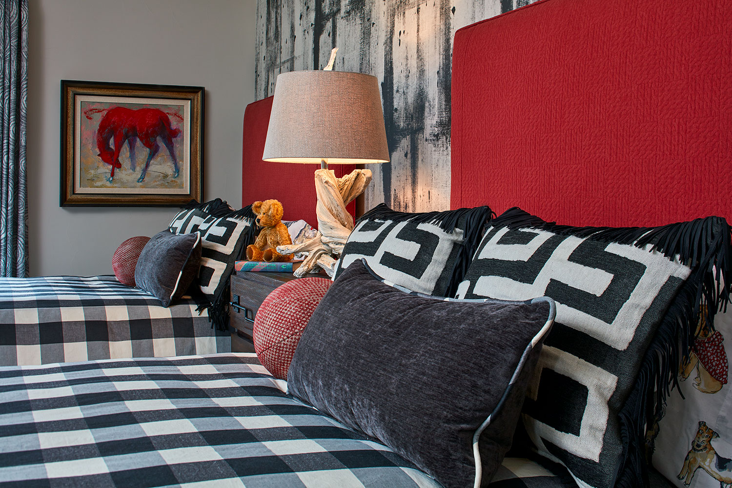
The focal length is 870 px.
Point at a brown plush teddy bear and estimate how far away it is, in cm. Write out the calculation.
Position in the image: (269, 233)
Edge pixels: (269, 200), (269, 261)
Apparent span = 261 - 200 = 61 px
Actual span ≈ 24.7 cm
Distance from the camera = focal length · actual span / apparent span = 870 · 24.7 / 61 = 352.3 cm
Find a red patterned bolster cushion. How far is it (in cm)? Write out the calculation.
Position in the image: (285, 322)
Edge pixels: (263, 365), (307, 278)
Apparent span = √((307 - 263)² + (365 - 278)²) = 97 px
Actual span ≈ 27.6 cm
Distance from the camera = focal length · actual span / apparent span = 870 · 27.6 / 97 = 247.5 cm
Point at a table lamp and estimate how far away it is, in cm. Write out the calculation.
Position in the image: (323, 142)
Edge pixels: (328, 70), (328, 274)
Apparent span = 274 - 70 = 204 px
Actual span ≈ 73.2 cm
Distance from the camera = focal length · actual span / apparent span = 870 · 73.2 / 204 = 312.2 cm
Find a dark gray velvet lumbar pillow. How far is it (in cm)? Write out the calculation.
Position in the image: (168, 265)
Edge pixels: (149, 293), (194, 232)
Apparent span = √((194 - 149)² + (293 - 232)²) = 76 px
Actual span ≈ 31.3 cm
Distance from the camera = focal length · actual span / apparent span = 870 · 31.3 / 76 = 358.3 cm
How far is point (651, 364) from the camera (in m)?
1.908
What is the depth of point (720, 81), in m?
2.152
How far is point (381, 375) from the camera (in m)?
1.948
